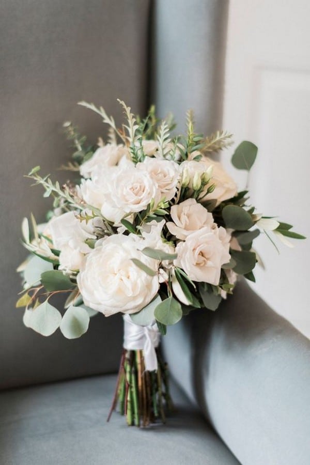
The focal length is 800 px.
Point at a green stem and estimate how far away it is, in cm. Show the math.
Location: (135, 395)
Endpoints: (134, 358), (137, 425)
Size in pixels = sqrt((137 - 134)^2 + (425 - 358)^2) = 67 px
True size ≈ 9.4 cm
Distance from the camera = focal length * true size / size in pixels = 800 * 9.4 / 67 = 112.2 cm
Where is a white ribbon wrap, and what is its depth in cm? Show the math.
Location: (142, 341)
Endpoints: (126, 314), (156, 369)
Size in pixels = sqrt((156 - 126)^2 + (369 - 314)^2) = 63 px
True size ≈ 8.5 cm
Distance from the camera = focal length * true size / size in pixels = 800 * 8.5 / 63 = 107.9 cm
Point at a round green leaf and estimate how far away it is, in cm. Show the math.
Location: (43, 319)
Endpoints: (22, 319), (61, 319)
Size in pixels = 61 - 22 = 39 px
True size ≈ 4.9 cm
Distance from the camera = focal length * true size / size in pixels = 800 * 4.9 / 39 = 100.5 cm
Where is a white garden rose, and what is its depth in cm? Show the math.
Location: (117, 277)
Endpoints: (110, 236), (123, 312)
Size in pixels = sqrt((123 - 110)^2 + (312 - 236)^2) = 77 px
True size ≈ 9.4 cm
Distance from the camera = focal length * true size / size in pixels = 800 * 9.4 / 77 = 97.7 cm
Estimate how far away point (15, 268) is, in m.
1.20
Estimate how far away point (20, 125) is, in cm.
116.5
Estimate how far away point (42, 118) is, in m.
1.18
